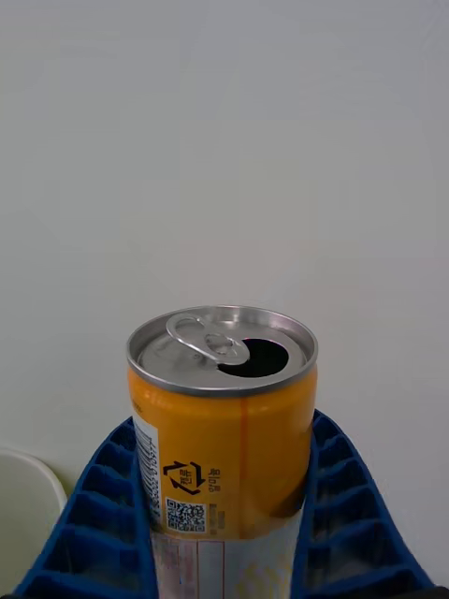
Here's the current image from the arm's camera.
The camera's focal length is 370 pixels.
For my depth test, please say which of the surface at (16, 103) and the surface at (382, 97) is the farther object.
surface at (16, 103)
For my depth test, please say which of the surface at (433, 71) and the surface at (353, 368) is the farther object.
surface at (353, 368)
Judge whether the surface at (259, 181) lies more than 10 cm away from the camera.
Yes.
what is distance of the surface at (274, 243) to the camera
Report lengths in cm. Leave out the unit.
23.2
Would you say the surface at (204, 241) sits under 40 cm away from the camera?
Yes.
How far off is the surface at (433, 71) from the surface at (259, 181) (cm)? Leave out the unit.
10.5
